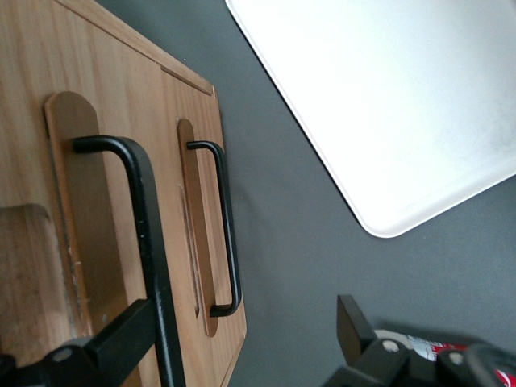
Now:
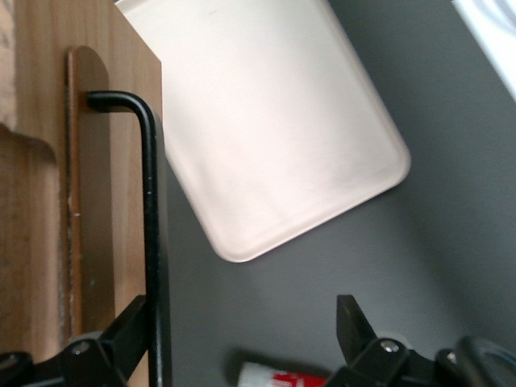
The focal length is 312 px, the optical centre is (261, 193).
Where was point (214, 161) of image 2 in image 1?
[355, 136]
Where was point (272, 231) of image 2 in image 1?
[422, 204]
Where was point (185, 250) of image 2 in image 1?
[330, 228]
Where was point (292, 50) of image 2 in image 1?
out of view
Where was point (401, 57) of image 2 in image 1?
out of view
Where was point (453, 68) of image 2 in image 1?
out of view
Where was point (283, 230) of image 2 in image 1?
[434, 202]
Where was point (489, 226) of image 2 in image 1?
out of view
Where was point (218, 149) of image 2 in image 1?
[360, 123]
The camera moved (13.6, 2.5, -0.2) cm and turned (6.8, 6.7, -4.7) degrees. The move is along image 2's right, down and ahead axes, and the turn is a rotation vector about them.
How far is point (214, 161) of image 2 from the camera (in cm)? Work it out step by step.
Match in image 1: (355, 136)
Lens distortion: small
Without the rotation = (355, 136) rotated by (-6.8, -6.7, 4.7) degrees = (318, 181)
Parallax in x = 318 - 214 = 104 px
Pixels from centre = 318 - 261 = 57 px
Depth = (focal length * move right - pixels from centre * move ahead) / parallax = (312 * 13.6 - 57 * (-0.2)) / 104 = (4243.2 - (-11.4)) / 104 = 4254.6 / 104 = 40.9 cm
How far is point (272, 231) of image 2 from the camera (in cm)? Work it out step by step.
Match in image 1: (422, 204)
Lens distortion: small
Without the rotation = (422, 204) rotated by (-6.8, -6.7, 4.7) degrees = (377, 251)
Parallax in x = 377 - 272 = 105 px
Pixels from centre = 377 - 261 = 116 px
Depth = (focal length * move right - pixels from centre * move ahead) / parallax = (312 * 13.6 - 116 * (-0.2)) / 105 = (4243.2 - (-23.2)) / 105 = 4266.4 / 105 = 40.6 cm
